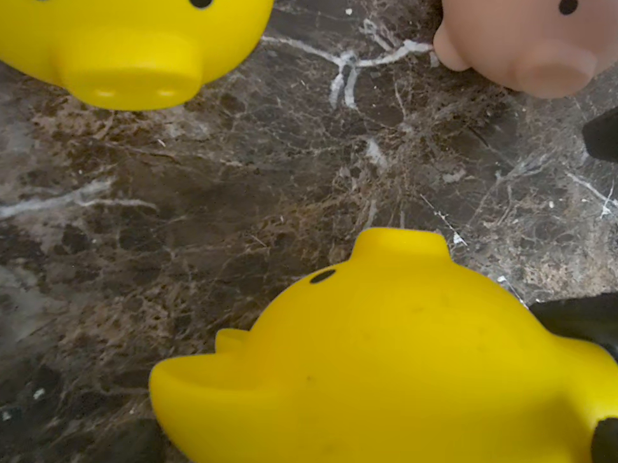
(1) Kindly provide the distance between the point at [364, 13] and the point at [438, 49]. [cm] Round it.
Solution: 5 centimeters
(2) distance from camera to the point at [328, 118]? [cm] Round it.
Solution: 21 centimeters
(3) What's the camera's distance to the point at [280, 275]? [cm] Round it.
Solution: 18 centimeters
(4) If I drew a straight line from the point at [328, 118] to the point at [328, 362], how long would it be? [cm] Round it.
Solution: 14 centimeters
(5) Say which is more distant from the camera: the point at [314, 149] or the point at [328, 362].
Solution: the point at [314, 149]
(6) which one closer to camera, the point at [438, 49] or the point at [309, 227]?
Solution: the point at [309, 227]
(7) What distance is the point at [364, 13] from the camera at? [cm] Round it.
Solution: 23 centimeters
